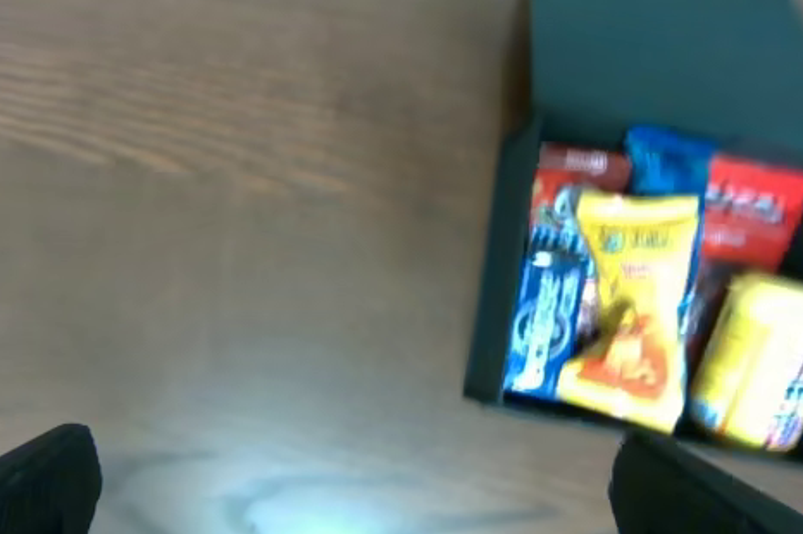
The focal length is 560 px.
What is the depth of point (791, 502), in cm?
36.1
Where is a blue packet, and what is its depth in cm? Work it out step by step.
Position in the image: (555, 273)
Edge pixels: (534, 395), (556, 252)
Span in the image = sqrt((556 - 534)^2 + (395 - 252)^2) = 145 px
Actual span: about 8.0 cm
Depth = focal length * actual span / span in the image = 560 * 8.0 / 145 = 30.9 cm
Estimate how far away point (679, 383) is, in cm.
29.3
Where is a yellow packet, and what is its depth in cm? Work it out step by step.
Position in the image: (624, 379)
Edge pixels: (619, 417), (637, 199)
Span in the image = sqrt((637 - 619)^2 + (417 - 199)^2) = 219 px
Actual span: about 12.0 cm
Depth = focal length * actual span / span in the image = 560 * 12.0 / 219 = 30.7 cm
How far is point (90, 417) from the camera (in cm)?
37.4
